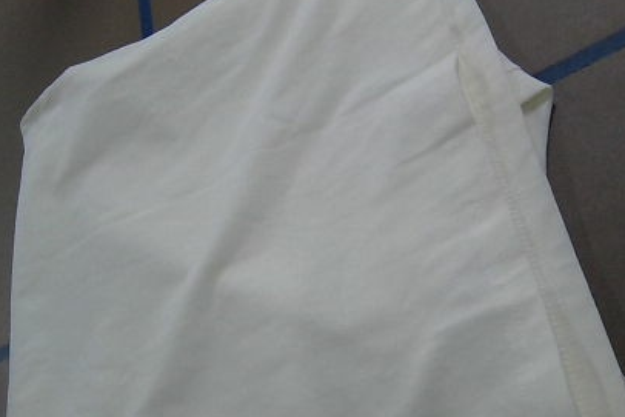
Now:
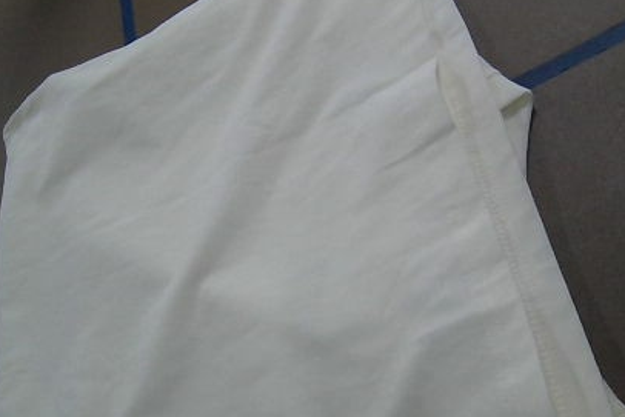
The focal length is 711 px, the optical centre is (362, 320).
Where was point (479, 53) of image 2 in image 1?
[499, 47]
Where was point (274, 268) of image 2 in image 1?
[292, 261]
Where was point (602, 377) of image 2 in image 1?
[622, 373]
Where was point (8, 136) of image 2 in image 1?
[26, 128]
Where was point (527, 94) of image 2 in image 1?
[547, 89]
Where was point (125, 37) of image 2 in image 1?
[142, 31]
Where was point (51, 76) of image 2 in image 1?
[69, 68]
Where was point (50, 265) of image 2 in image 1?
[66, 257]
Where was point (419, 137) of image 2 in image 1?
[438, 132]
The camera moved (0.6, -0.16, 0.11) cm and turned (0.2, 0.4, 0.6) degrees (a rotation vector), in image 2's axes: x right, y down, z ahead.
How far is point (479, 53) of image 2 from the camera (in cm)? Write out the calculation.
Same point in image 1: (499, 47)
Lens distortion: small
Corrected for the turn = (499, 47) rotated by (-0.2, -0.4, -0.6) degrees = (491, 49)
Disparity in x = 491 - 479 = 12 px
Pixels from centre = 491 - 362 = 129 px
Depth = (focal length * move right - pixels from centre * move ahead) / disparity = (711 * 0.6 - 129 * 0.11) / 12 = (426.6 - 14.19) / 12 = 412.41 / 12 = 34.4 cm
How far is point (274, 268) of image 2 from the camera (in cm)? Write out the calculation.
Same point in image 1: (292, 261)
Lens distortion: small
Corrected for the turn = (292, 261) rotated by (-0.2, -0.4, -0.6) degrees = (286, 264)
Disparity in x = 286 - 274 = 12 px
Pixels from centre = 286 - 362 = -76 px
Depth = (focal length * move right - pixels from centre * move ahead) / disparity = (711 * 0.6 - (-76) * 0.11) / 12 = (426.6 - (-8.36)) / 12 = 434.96 / 12 = 36.2 cm
